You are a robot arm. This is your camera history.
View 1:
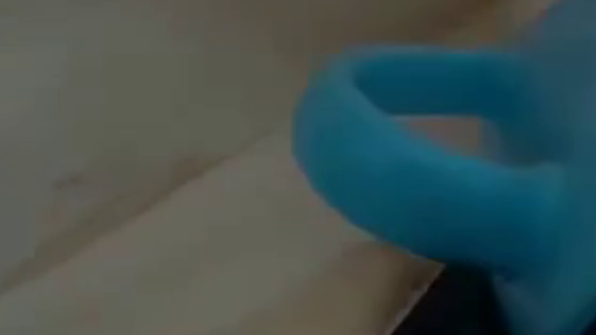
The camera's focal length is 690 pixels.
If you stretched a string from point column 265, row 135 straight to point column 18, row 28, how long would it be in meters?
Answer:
about 0.065 m
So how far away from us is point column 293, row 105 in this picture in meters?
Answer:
about 0.200 m
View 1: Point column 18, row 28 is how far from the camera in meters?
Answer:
about 0.182 m
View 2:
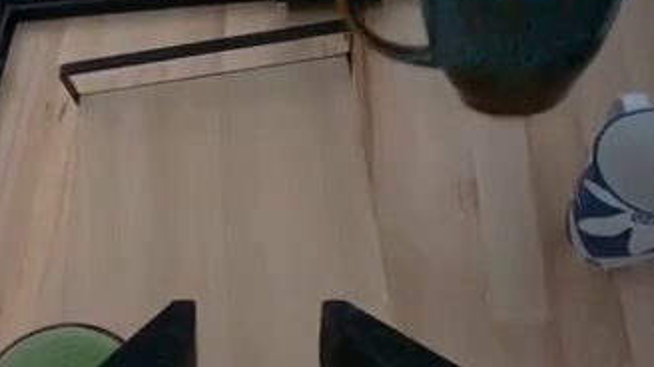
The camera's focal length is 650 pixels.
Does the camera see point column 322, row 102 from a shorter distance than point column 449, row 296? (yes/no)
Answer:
no
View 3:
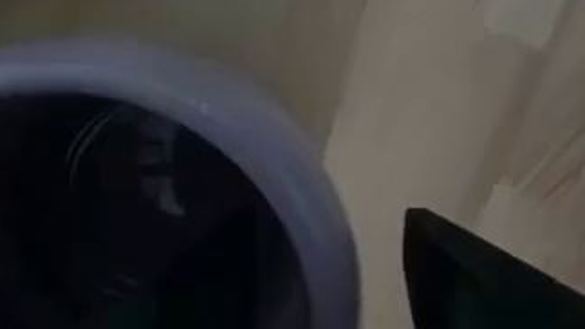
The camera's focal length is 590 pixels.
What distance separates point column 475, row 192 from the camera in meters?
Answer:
about 0.346 m
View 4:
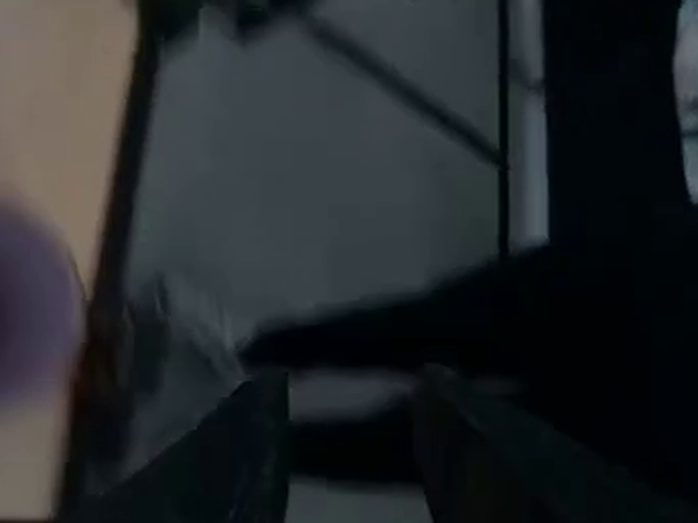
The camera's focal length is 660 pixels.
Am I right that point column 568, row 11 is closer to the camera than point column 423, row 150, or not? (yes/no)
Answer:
no
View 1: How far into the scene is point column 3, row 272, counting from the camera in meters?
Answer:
about 0.207 m
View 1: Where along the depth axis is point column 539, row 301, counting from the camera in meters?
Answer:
about 0.075 m
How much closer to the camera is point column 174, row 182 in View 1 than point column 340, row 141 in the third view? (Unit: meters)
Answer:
0.130 m
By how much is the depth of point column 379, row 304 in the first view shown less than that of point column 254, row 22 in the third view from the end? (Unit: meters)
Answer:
0.450 m
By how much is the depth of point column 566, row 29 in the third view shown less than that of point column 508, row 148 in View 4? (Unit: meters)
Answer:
2.150 m
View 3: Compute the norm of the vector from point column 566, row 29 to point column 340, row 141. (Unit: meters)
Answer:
about 0.145 m
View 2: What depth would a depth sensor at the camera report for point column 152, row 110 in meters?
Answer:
about 0.632 m
